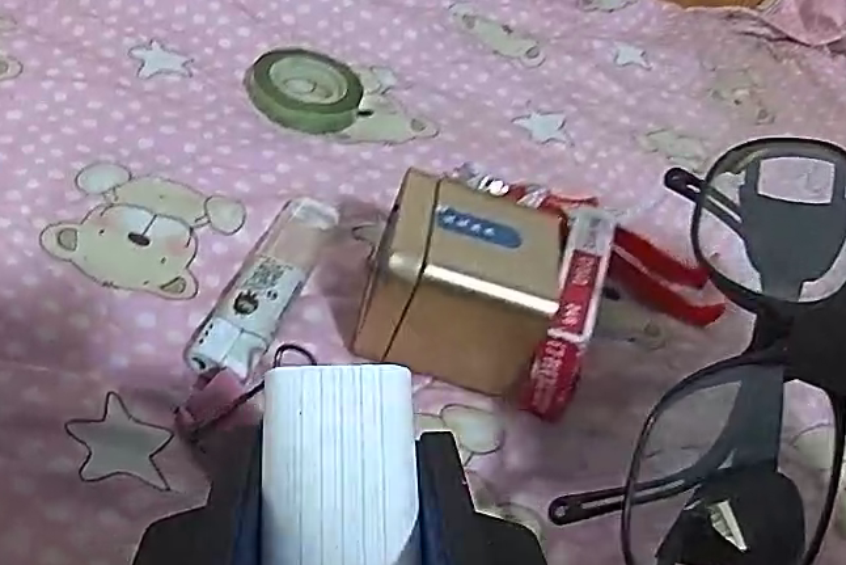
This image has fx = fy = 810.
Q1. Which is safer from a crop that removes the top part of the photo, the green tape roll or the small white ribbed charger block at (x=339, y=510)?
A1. the small white ribbed charger block

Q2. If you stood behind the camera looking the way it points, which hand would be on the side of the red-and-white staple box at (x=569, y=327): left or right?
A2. right

